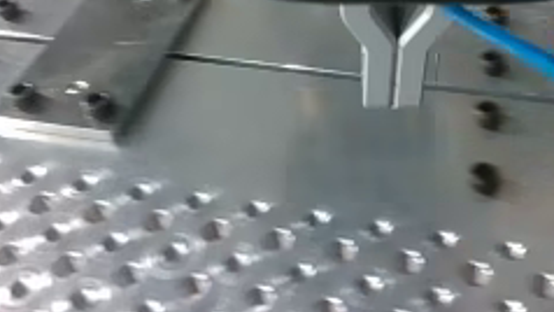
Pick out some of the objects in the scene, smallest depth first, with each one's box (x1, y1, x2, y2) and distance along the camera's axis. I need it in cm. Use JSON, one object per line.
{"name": "black bolt", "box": [470, 163, 503, 198], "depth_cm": 23.1}
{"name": "black bolt", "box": [475, 100, 503, 130], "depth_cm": 25.2}
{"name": "black bolt", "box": [81, 93, 116, 121], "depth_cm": 25.7}
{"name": "black bolt", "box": [9, 81, 40, 112], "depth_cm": 26.5}
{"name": "black bolt", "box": [482, 49, 507, 77], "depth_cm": 27.4}
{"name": "black bolt", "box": [484, 5, 510, 26], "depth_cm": 29.8}

